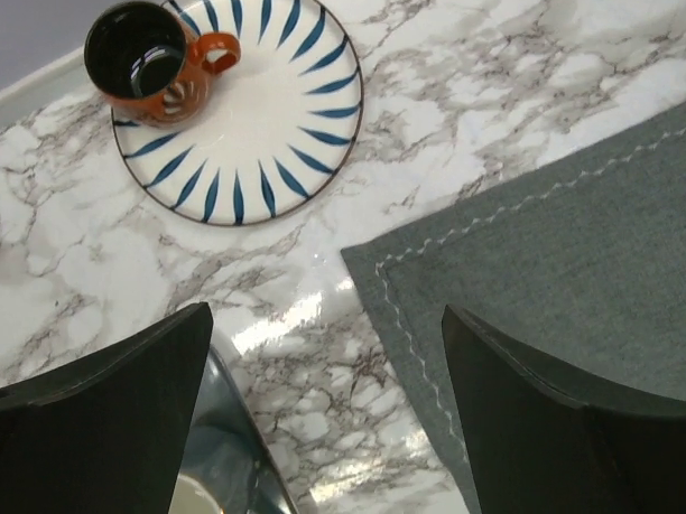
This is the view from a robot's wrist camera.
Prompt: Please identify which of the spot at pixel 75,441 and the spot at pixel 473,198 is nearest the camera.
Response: spot at pixel 75,441

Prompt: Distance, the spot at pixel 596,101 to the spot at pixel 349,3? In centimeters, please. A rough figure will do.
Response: 21

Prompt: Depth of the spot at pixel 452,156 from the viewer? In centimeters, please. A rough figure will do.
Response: 35

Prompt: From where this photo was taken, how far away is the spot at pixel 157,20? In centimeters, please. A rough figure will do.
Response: 31

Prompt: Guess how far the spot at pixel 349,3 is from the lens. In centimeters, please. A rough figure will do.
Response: 36

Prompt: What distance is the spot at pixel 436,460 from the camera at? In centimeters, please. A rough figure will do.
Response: 34

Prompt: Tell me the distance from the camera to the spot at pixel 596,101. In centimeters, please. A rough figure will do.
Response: 34

